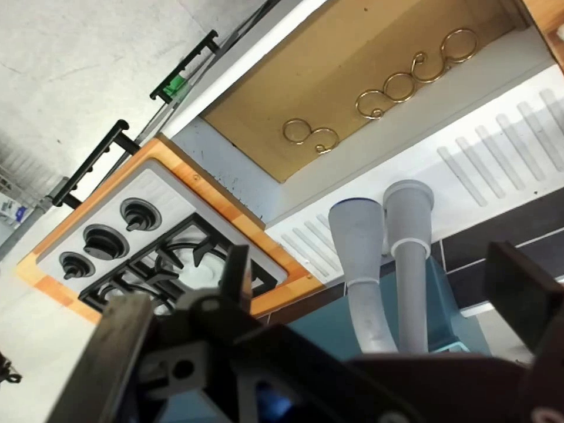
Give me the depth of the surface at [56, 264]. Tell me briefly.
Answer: Around 64.0 cm.
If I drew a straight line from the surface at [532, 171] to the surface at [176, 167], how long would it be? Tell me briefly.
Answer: Around 36.8 cm.
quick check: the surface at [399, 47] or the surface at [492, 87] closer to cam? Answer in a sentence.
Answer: The surface at [492, 87] is the nearer one.
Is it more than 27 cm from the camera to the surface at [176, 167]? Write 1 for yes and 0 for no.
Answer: 1
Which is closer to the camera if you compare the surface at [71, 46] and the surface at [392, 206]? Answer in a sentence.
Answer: The surface at [392, 206] is closest.
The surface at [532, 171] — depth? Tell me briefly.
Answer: Around 38.0 cm.
